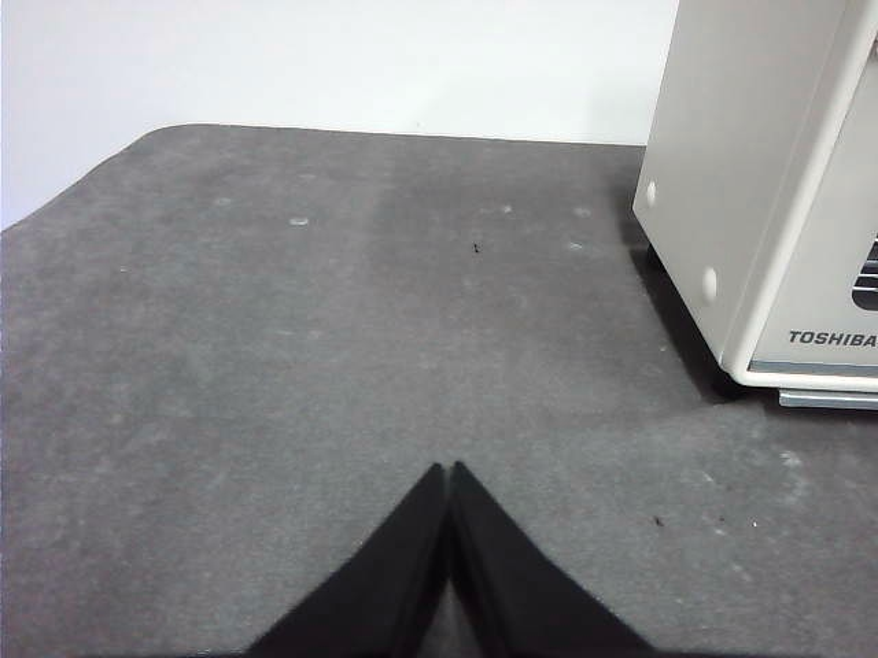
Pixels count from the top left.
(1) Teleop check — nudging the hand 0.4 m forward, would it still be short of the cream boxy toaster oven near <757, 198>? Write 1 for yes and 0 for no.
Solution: 0
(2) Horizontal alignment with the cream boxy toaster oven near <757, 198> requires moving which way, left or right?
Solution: Right, judging by the image.
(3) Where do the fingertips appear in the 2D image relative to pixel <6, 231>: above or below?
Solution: In the 2D image, the fingertips are below pixel <6, 231>.
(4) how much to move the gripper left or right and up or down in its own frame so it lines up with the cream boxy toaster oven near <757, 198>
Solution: Move 0.135 m right and 0.029 m up.
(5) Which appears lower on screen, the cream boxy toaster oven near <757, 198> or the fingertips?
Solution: The fingertips are lower in the frame.
